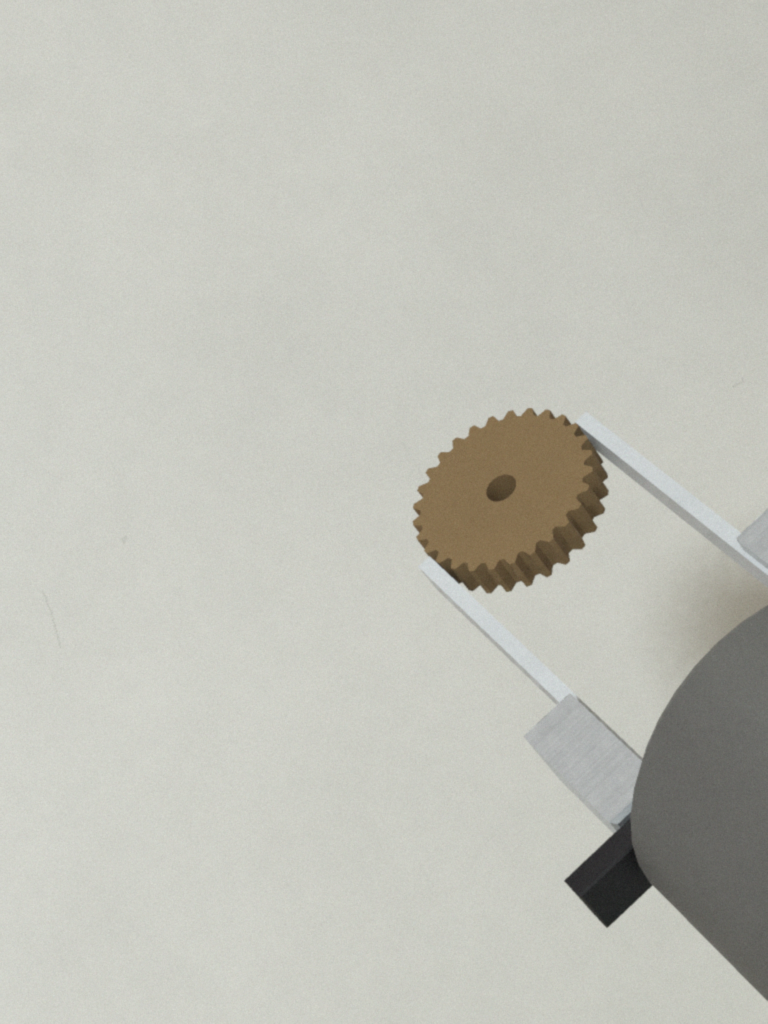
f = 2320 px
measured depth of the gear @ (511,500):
544 mm
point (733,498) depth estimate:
727 mm
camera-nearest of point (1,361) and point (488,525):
point (488,525)
